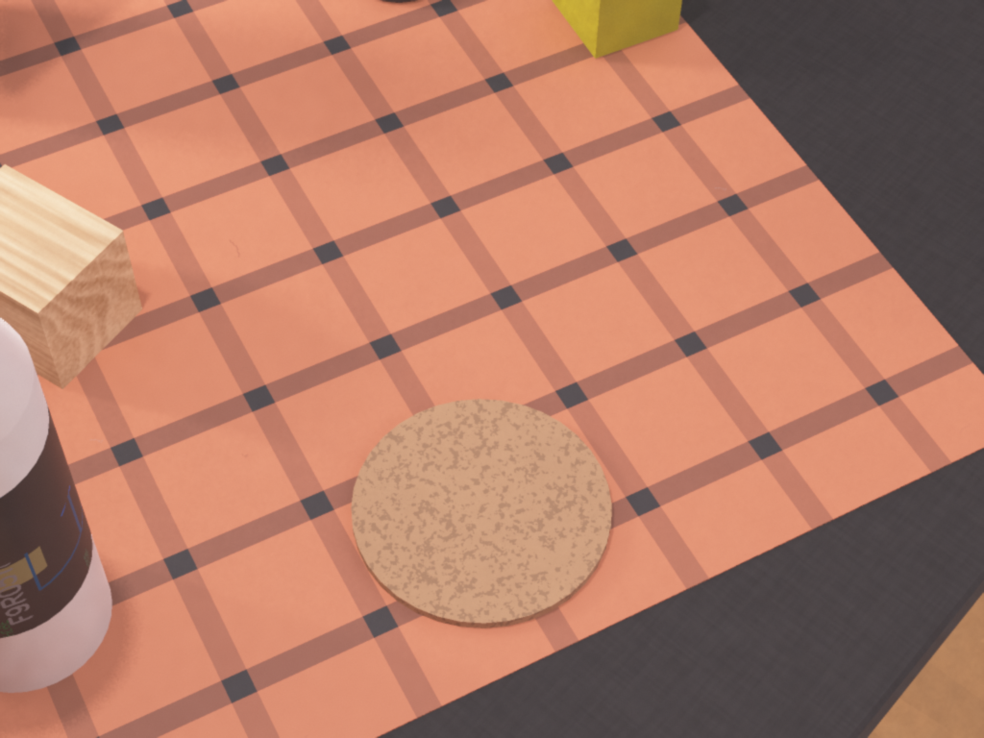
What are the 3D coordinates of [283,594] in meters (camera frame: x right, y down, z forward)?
(-0.073, 0.080, 0.613)

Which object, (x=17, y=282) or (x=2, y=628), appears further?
(x=17, y=282)

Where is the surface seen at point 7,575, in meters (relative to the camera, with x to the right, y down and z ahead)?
(-0.148, 0.063, 0.530)

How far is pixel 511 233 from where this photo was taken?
2.334 feet

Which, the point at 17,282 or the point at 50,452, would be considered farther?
the point at 17,282

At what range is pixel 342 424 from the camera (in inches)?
25.81

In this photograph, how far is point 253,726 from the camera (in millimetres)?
584

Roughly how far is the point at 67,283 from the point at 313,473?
0.113 meters

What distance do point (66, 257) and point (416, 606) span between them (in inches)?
7.20

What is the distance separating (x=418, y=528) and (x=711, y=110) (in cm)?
24.6

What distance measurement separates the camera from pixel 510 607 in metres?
0.607

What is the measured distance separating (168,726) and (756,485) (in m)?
0.228

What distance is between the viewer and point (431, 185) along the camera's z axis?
0.726 m

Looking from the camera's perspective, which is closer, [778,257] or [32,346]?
[32,346]

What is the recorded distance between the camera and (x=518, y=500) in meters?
0.633

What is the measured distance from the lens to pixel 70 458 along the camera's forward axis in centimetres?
64.5

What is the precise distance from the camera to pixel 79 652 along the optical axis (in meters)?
0.589
